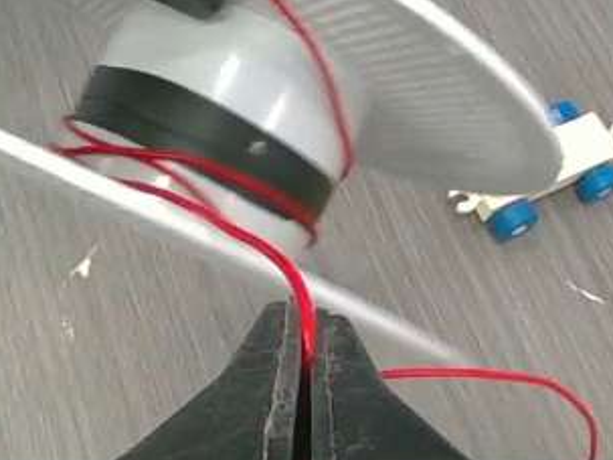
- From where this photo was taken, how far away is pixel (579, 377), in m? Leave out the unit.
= 0.50
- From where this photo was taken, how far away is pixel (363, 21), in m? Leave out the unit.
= 0.20
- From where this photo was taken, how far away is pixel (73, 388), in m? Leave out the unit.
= 0.47
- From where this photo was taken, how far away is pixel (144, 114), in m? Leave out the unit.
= 0.23
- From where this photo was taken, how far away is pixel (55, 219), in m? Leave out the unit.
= 0.51
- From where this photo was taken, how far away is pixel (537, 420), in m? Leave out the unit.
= 0.48
